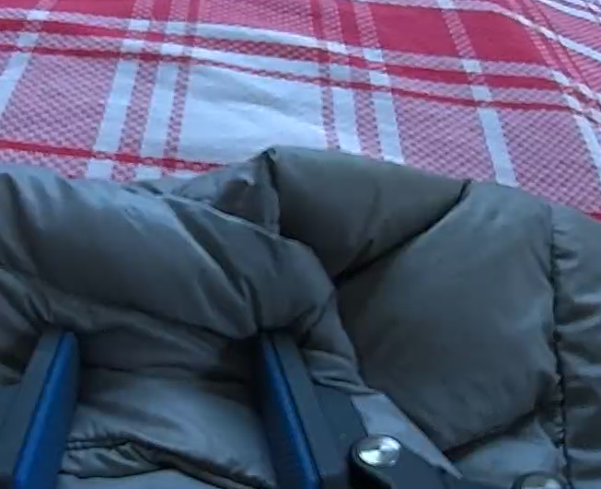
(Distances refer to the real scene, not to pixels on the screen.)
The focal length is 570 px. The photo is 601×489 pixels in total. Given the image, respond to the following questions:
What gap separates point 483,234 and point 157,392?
0.080 metres

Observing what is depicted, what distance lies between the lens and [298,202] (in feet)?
0.411

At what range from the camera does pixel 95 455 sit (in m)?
0.099

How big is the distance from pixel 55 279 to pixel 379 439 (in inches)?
2.80

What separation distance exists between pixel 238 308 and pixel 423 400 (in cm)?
4.5

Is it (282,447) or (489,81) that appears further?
(489,81)

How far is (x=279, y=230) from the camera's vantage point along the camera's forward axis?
0.126 m

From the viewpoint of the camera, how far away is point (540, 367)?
11.7cm

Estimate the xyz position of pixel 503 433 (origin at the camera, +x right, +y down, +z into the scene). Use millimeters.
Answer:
(47, 42, 116)

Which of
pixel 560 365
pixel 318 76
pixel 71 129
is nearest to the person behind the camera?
pixel 560 365

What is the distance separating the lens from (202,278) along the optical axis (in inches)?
4.44

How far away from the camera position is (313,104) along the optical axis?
0.550 ft

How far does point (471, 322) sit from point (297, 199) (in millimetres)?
48

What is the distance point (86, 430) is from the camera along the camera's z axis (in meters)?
0.102

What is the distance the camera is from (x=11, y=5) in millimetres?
173

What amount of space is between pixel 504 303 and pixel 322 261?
0.043 m

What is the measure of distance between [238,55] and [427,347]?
0.110m

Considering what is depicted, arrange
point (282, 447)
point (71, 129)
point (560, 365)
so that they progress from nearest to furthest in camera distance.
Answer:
point (282, 447) < point (560, 365) < point (71, 129)

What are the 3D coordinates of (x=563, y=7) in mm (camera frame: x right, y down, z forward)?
(146, -117, 256)

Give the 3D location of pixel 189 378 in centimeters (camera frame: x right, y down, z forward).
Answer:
(-2.3, 2.9, 11.6)

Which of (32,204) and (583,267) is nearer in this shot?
(32,204)

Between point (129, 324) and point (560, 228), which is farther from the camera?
point (560, 228)

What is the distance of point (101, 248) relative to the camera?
0.108 m
